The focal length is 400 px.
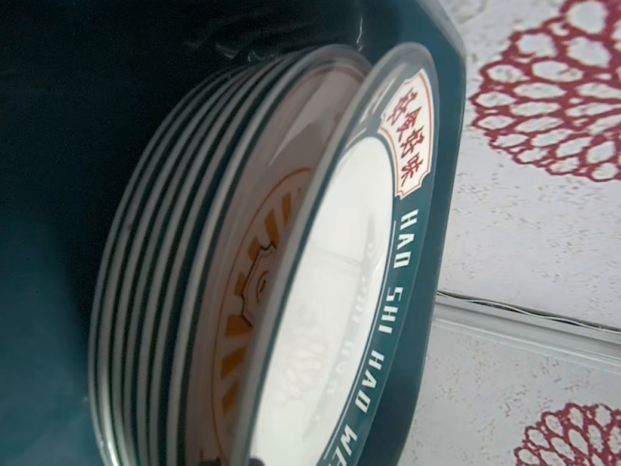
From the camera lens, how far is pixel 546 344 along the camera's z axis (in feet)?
2.14

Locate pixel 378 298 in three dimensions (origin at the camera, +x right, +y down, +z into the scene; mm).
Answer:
(32, 32, 216)

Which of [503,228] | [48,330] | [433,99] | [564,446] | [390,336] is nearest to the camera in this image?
[48,330]

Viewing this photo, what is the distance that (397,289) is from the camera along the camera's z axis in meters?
0.23

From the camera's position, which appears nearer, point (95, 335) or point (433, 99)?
point (95, 335)

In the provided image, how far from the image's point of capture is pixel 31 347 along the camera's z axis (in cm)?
9.8

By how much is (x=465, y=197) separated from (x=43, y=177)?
37.4 cm

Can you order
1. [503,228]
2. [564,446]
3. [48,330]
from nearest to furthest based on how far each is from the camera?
[48,330] → [503,228] → [564,446]

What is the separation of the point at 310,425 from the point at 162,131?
0.13 metres

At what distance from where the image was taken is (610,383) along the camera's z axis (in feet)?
2.05

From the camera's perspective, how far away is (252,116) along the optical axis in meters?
0.09

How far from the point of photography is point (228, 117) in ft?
0.31

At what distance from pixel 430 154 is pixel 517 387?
0.58 m

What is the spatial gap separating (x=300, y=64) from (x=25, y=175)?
2.95 inches

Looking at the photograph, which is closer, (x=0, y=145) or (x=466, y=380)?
(x=0, y=145)

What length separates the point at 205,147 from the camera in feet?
0.30

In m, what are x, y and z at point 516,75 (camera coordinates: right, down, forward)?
(0.114, -0.084, 0.263)

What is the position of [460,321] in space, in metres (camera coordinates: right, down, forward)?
(0.231, 0.135, 0.696)

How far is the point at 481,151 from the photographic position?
337mm

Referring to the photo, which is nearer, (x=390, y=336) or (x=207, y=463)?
(x=207, y=463)

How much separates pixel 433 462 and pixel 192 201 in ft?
2.24

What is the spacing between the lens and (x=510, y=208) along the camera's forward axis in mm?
404
